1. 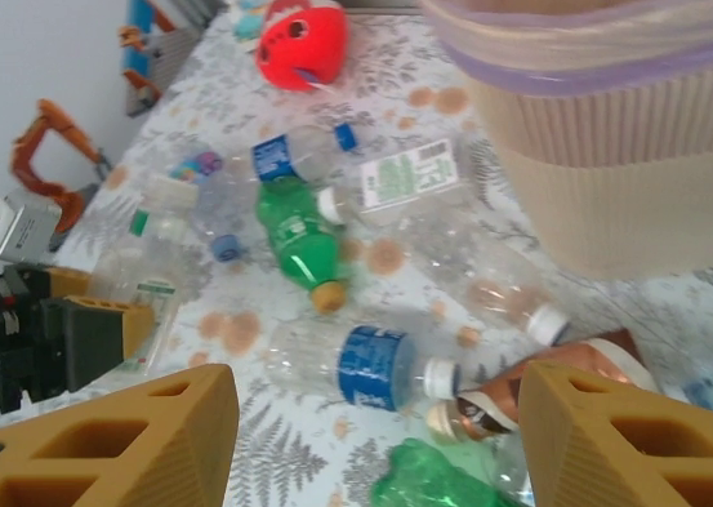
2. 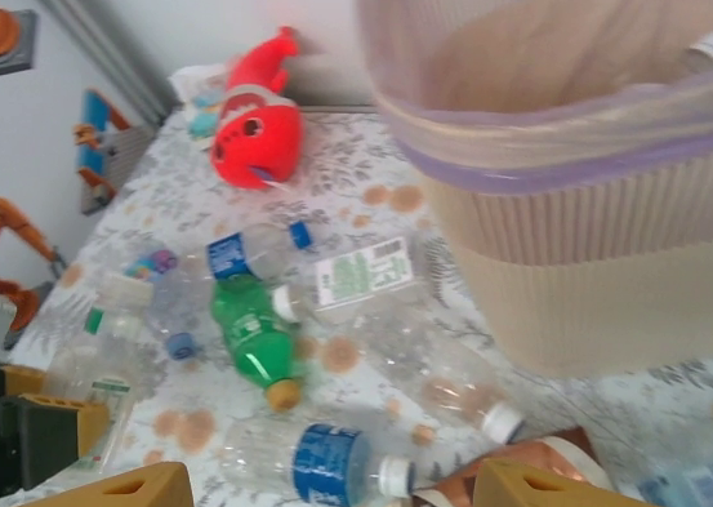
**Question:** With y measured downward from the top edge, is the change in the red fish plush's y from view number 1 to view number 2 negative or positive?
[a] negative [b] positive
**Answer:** b

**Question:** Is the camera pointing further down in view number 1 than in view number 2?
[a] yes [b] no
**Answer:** a

